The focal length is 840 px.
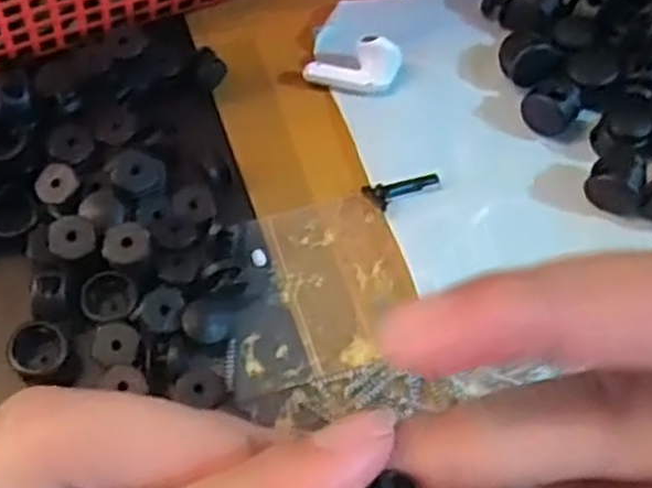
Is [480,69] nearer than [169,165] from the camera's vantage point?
No

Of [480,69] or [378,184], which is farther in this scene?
[480,69]

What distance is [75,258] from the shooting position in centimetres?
23.5

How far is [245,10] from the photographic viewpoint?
0.997ft

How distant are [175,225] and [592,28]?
159 millimetres

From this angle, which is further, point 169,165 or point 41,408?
point 169,165

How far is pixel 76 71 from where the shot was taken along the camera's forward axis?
0.263 metres

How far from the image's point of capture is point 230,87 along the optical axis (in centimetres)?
28.9

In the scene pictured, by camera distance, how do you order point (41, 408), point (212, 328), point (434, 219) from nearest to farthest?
point (41, 408) → point (212, 328) → point (434, 219)

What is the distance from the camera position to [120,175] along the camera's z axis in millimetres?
246

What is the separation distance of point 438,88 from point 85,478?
8.04 inches

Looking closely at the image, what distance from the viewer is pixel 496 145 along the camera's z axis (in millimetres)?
285

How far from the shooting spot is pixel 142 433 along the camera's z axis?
130 millimetres

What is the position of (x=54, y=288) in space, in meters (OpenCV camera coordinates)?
(-0.076, 0.012, 0.231)

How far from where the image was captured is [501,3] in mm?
303

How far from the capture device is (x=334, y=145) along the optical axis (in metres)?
0.279

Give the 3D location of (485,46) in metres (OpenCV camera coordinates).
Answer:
(0.057, -0.071, 0.304)

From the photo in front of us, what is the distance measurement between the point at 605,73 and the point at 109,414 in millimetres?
219

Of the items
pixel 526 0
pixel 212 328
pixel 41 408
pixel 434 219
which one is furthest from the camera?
pixel 526 0

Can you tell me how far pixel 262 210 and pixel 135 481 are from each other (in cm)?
14.6

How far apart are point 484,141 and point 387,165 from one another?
0.036m

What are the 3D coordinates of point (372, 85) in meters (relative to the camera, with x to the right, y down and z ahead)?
(0.015, -0.054, 0.284)
